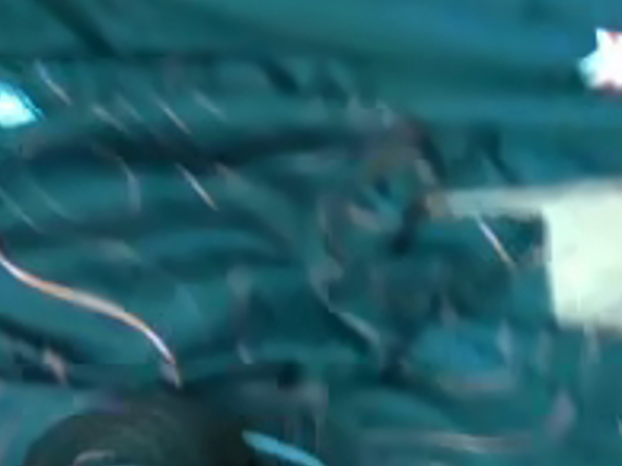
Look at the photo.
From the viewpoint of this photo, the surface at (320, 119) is 0.350 m away.
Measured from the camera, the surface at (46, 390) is 0.341 m away.
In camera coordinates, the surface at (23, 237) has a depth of 0.358 m.
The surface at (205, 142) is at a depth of 0.354 m.
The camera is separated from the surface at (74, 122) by 0.357 m.
